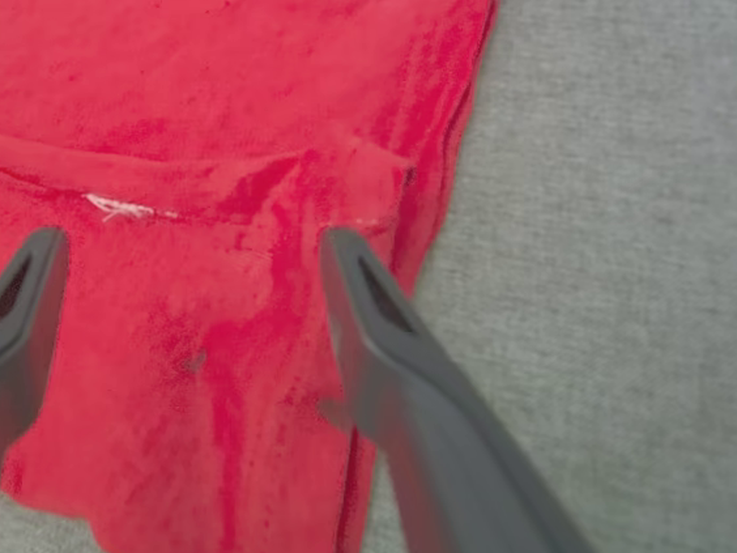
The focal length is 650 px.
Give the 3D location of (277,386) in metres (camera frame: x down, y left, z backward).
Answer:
(0.024, 0.020, -0.141)

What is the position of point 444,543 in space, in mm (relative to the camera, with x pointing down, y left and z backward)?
(26, -7, -71)

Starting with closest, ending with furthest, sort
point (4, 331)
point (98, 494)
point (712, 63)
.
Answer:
point (4, 331) → point (98, 494) → point (712, 63)

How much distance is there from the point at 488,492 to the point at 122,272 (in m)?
0.108

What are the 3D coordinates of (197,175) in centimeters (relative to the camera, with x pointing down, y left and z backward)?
(-2.6, 4.2, -15.6)

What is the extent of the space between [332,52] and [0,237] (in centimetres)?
10.5

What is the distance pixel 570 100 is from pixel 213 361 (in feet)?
0.365

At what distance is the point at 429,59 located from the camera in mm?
175

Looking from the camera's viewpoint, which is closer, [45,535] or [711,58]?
[45,535]

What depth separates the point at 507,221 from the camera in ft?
0.534

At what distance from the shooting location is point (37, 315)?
0.078 metres

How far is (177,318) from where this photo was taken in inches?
5.67

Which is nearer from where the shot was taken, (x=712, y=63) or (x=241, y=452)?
(x=241, y=452)

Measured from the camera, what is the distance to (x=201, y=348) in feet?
0.468

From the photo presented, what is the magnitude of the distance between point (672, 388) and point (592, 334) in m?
0.017

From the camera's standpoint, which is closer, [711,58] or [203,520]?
[203,520]

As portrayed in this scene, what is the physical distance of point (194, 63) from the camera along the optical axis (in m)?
0.178

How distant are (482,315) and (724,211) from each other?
0.196 feet

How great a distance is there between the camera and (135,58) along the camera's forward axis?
17.9 cm

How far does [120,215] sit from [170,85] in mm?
45

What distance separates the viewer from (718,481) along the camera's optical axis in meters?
0.145

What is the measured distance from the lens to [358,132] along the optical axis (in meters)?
0.165

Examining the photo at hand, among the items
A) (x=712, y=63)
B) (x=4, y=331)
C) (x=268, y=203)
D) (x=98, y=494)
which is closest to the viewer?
(x=4, y=331)
